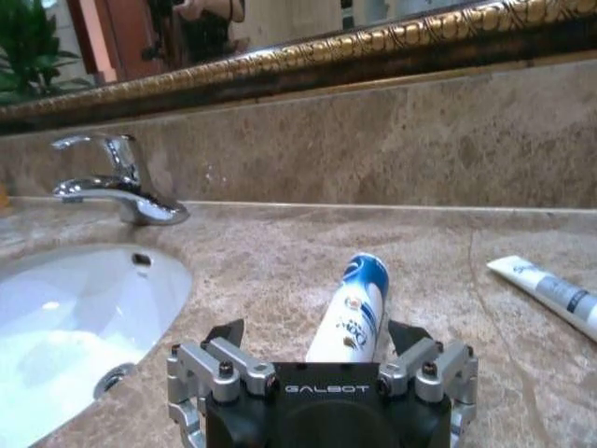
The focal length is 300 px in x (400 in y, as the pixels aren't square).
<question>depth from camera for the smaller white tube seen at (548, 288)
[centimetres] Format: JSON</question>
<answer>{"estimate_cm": 23.1}</answer>
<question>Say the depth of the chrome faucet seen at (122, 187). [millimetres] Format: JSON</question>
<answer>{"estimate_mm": 479}</answer>
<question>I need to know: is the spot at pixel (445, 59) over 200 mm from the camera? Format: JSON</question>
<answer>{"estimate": true}</answer>
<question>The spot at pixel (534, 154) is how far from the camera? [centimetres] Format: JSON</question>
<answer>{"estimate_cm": 34.6}</answer>
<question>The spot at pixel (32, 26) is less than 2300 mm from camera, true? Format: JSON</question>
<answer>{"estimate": true}</answer>
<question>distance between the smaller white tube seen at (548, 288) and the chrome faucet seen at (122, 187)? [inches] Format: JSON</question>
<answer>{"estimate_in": 21.3}</answer>
